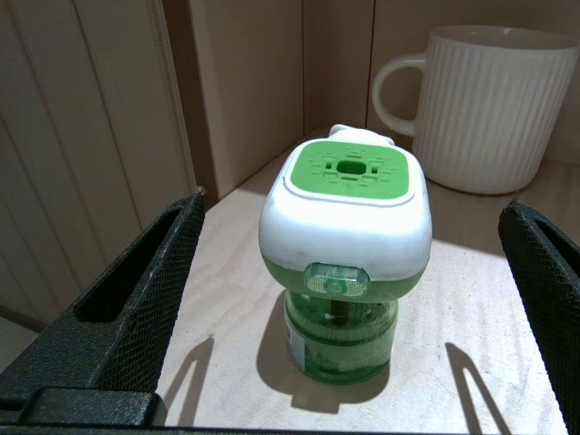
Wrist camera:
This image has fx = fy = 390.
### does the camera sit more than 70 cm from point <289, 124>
Nope.

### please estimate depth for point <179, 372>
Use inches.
6.2 in.

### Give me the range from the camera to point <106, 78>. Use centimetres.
53.7 cm.

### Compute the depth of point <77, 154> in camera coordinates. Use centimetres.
65.2 cm.

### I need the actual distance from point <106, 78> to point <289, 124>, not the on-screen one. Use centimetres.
33.5 cm.

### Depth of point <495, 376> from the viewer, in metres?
0.149 m.

